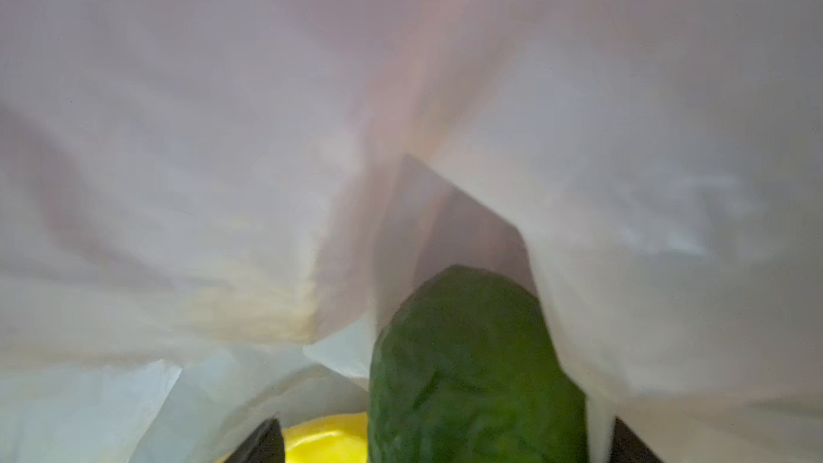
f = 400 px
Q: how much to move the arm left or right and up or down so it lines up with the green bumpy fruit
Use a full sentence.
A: Depth aside, aligning with the green bumpy fruit needs a move of 0.4 inches right and 0.7 inches up.
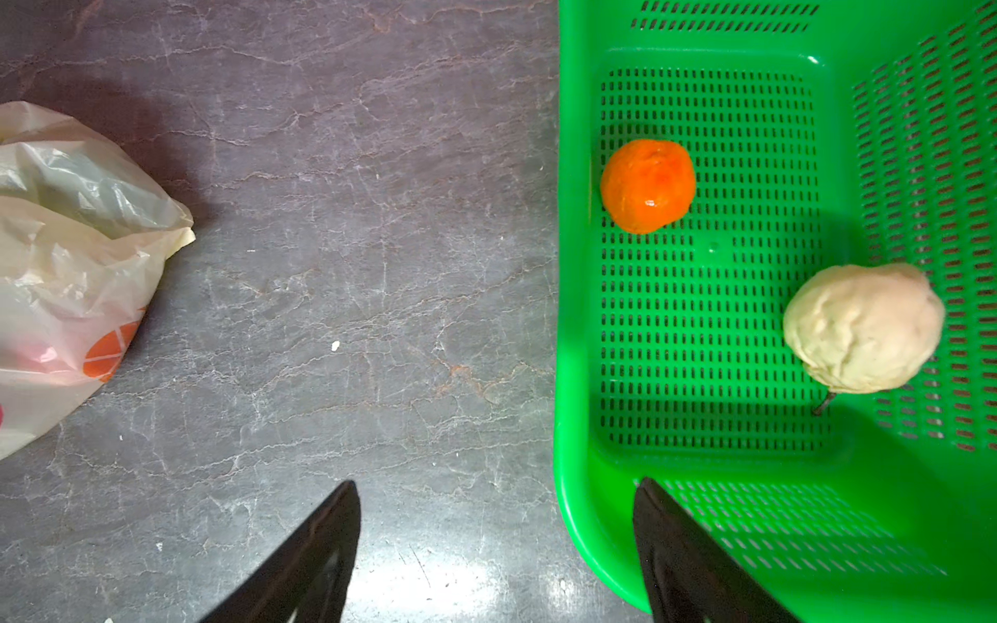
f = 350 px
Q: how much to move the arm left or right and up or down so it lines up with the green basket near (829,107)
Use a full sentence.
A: Depth aside, aligning with the green basket needs a move of 10.6 inches right and 3.7 inches up.
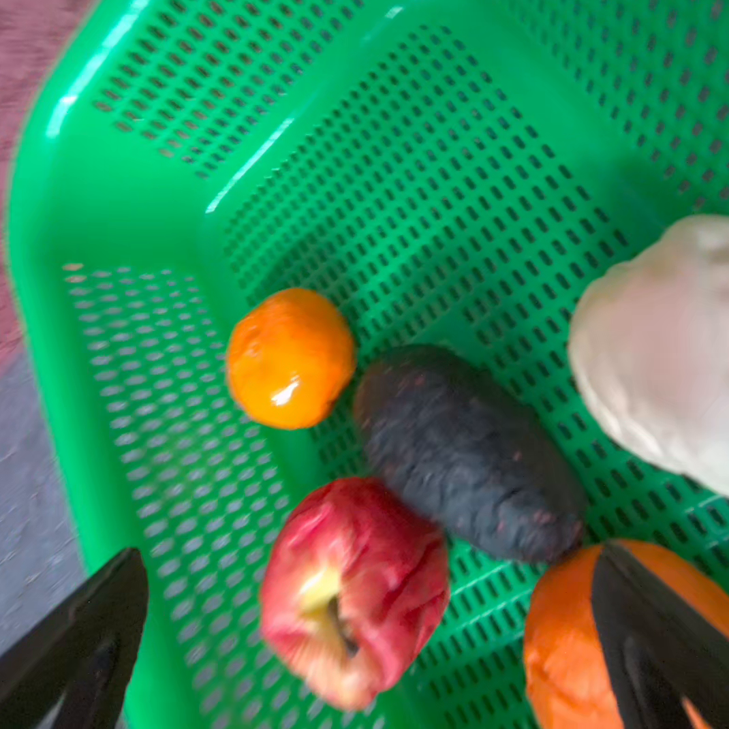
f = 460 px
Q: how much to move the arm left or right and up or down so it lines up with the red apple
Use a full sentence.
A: Depth aside, aligning with the red apple needs a move of 0.1 inches left and 2.2 inches down.
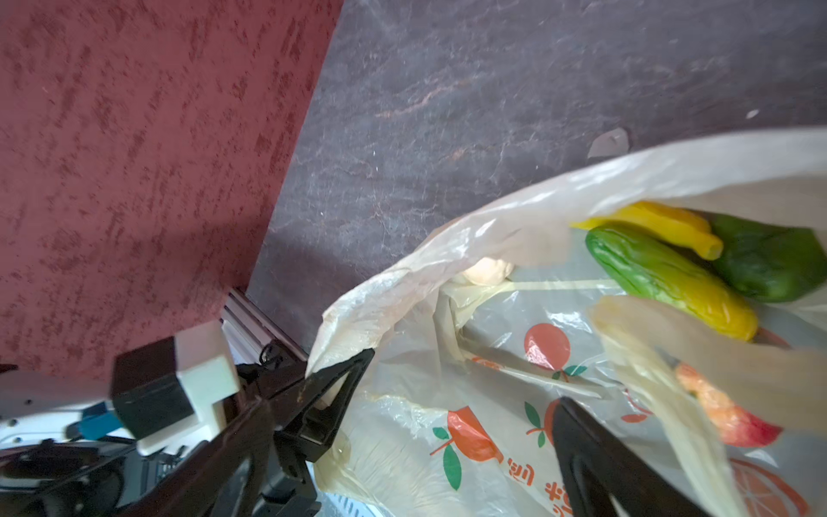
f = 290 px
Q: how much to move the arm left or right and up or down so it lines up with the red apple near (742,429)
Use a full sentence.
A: Depth aside, aligning with the red apple near (742,429) needs a move of 9.7 inches right and 4.6 inches down.
